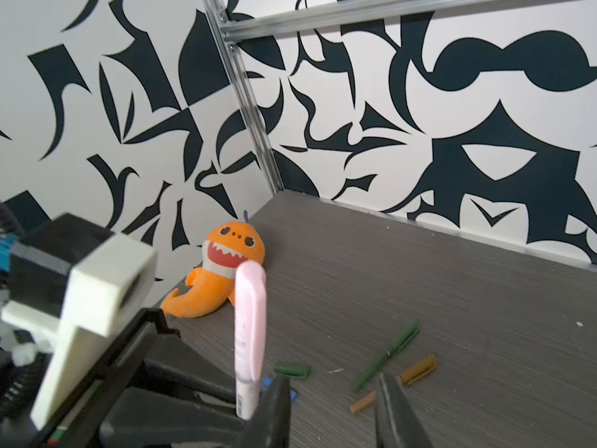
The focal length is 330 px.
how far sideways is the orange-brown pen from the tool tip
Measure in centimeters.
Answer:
12.9 right
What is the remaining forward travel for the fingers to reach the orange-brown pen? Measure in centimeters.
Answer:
25.5
